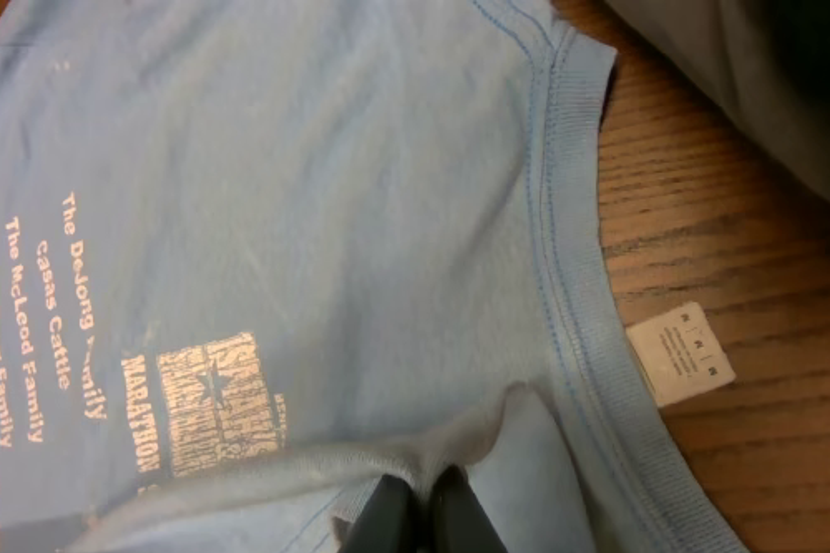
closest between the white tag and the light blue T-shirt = the white tag
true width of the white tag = 2.3 cm
